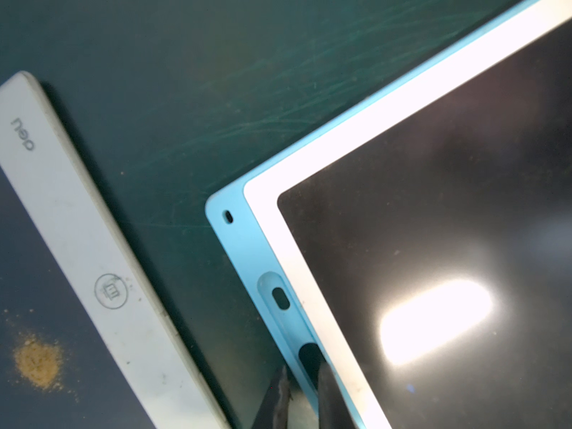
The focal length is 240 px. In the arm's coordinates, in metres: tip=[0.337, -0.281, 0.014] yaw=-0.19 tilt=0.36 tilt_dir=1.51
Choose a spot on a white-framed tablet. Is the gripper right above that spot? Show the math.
White-framed tablet: pixel (72, 224)
Going straight down, the gripper lands at: (303, 368)
Gap right in the picture: about -0.088 m
Gap up in the picture: about 0.054 m
Picture right, in the arm's axes = (cos(yaw), sin(yaw)) = (cos(-0.19), sin(-0.19)) = (0.982, -0.189)
Picture up, in the arm's axes = (-sin(yaw), cos(yaw)) = (0.189, 0.982)
Move = gap right * picture right + gap up * picture up = -0.088 * (0.982, -0.189) + 0.054 * (0.189, 0.982) = (-0.076, 0.070) m
Target = tip + move = (0.337, -0.281) + (-0.076, 0.070) = (0.261, -0.211) m
Length of the move = sqrt((-0.076)^2 + 0.070^2) = 0.103 m
Lined up (within 0.02 m)? 0.103 >= 0.02, so no
